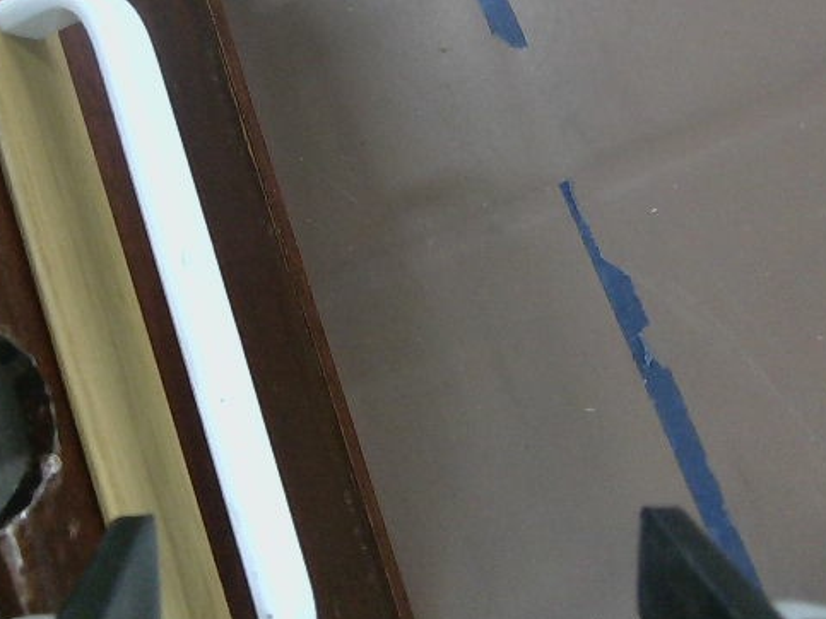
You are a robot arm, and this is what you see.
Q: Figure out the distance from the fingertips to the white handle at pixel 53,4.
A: Around 13.4cm.
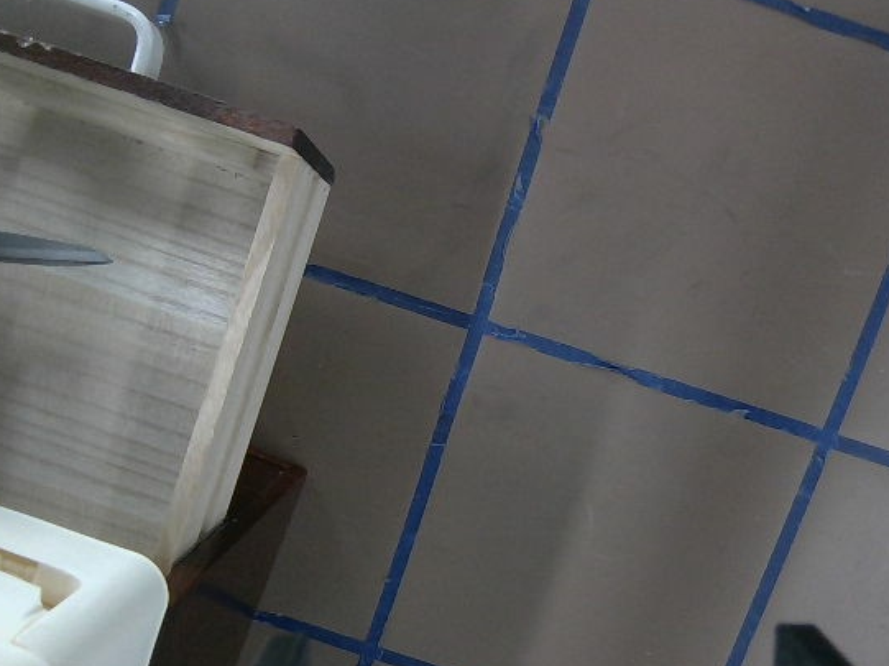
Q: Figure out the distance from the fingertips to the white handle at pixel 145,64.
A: Around 31.6cm.
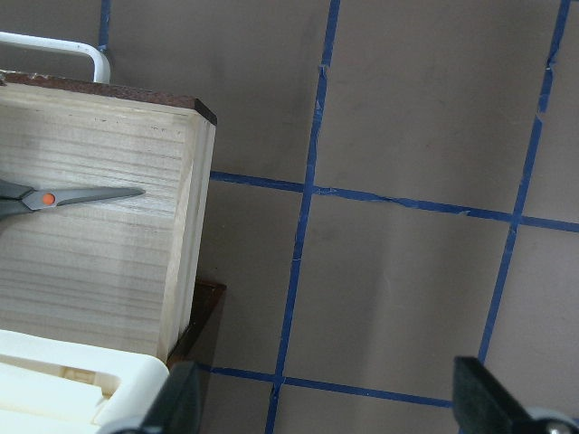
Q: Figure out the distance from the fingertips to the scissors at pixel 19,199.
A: Around 33.5cm.
